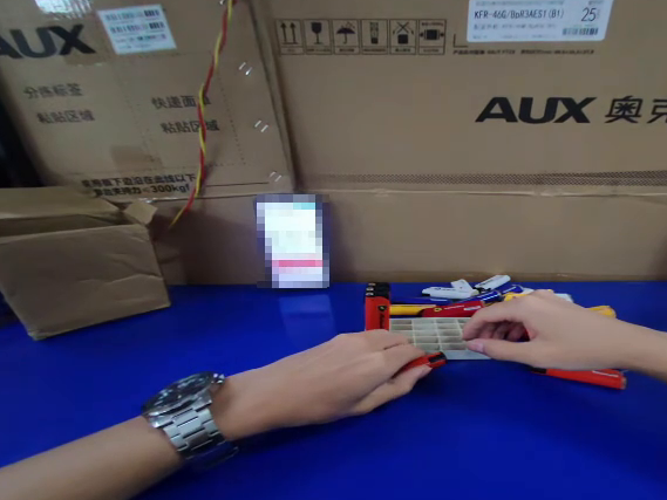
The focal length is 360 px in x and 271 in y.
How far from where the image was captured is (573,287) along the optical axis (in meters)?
0.47

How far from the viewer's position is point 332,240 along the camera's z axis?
51.7 centimetres

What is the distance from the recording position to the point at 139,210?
491mm

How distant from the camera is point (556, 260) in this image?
469 millimetres

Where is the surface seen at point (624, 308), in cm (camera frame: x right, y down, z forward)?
(36.5, 9.7, 38.7)

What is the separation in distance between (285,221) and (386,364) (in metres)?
0.35

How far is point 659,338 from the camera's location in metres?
0.19

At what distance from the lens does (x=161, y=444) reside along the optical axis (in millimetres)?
204

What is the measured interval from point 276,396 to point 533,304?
0.19 metres

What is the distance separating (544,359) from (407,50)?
1.427 feet

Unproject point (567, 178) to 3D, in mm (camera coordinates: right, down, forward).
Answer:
(298, -123, 422)

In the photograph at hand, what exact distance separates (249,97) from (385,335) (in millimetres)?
387

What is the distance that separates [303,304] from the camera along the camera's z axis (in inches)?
21.39

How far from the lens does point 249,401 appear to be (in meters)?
0.22

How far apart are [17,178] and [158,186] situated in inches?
6.40

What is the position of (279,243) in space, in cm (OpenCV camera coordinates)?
(-7.1, -1.0, 54.3)

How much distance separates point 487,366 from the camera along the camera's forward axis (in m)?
0.27

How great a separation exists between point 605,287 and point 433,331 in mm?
316
